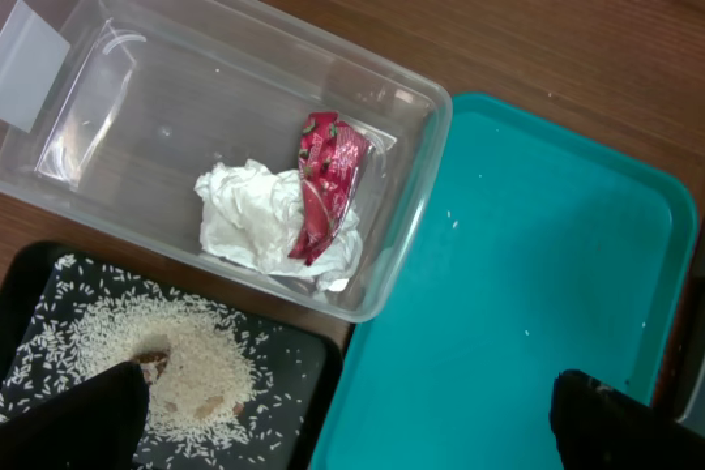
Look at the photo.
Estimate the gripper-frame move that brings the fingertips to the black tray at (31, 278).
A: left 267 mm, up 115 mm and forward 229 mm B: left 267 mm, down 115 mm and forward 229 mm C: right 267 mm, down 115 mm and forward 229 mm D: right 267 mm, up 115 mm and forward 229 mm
B
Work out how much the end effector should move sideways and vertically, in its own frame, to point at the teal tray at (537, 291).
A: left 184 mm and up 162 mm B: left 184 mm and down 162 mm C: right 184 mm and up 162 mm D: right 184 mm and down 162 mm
D
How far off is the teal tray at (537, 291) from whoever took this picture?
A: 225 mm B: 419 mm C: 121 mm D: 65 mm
B
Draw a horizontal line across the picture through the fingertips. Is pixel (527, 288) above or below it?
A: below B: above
B
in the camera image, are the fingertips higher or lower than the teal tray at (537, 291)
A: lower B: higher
A
